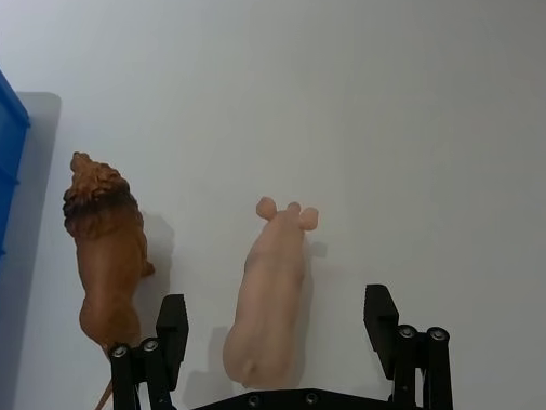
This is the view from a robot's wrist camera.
the pink pig doll located at (270, 303) observed depth = 19.3 cm
the brown lion doll located at (111, 261) observed depth = 18.7 cm
the surface at (181, 122) observed depth = 28.9 cm
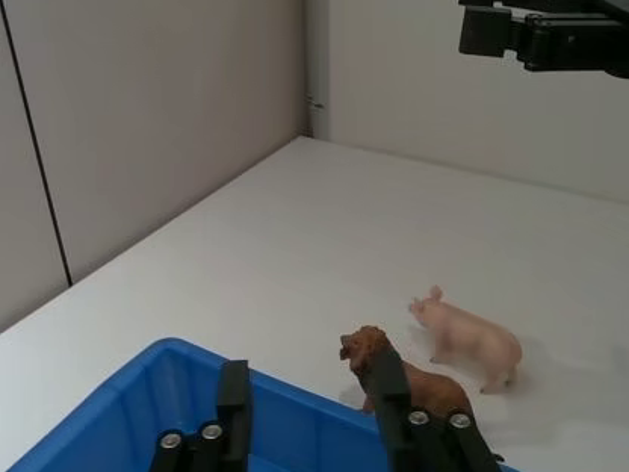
the lion located at (436, 394) observed depth = 38.0 cm
the surface at (398, 108) observed depth = 75.2 cm
the surface at (141, 267) observed depth = 56.9 cm
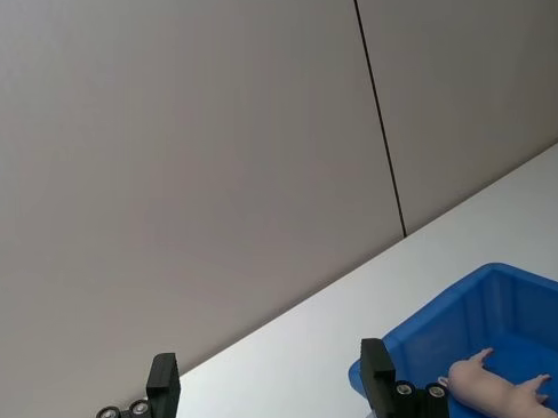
the box located at (481, 284) observed depth = 38.8 cm
the pig located at (505, 393) observed depth = 32.3 cm
the surface at (156, 290) observed depth = 45.7 cm
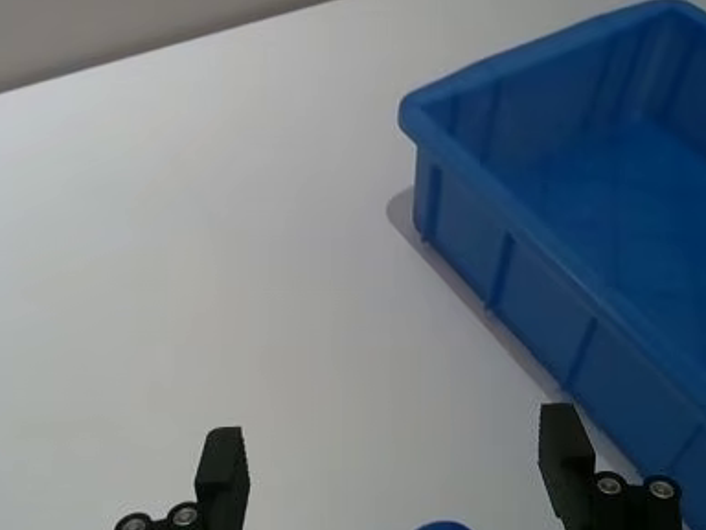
the surface at (81, 103) observed depth = 38.9 cm
the surface at (497, 457) observed depth = 27.5 cm
the surface at (679, 32) observed depth = 34.5 cm
